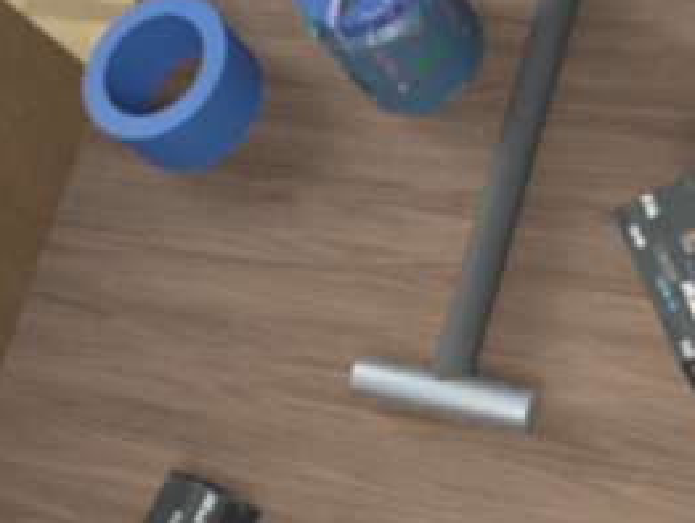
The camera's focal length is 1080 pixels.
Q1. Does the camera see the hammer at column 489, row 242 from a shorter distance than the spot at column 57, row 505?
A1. Yes

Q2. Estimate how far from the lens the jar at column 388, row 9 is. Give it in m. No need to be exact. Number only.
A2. 0.62

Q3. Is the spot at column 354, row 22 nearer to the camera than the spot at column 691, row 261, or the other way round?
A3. spot at column 691, row 261

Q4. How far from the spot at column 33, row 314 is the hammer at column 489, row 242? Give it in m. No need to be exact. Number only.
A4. 0.34

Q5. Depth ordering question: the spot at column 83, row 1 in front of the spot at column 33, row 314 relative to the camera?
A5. No

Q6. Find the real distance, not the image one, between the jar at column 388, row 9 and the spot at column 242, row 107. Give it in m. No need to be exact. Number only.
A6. 0.17

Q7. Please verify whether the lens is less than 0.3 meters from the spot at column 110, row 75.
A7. No

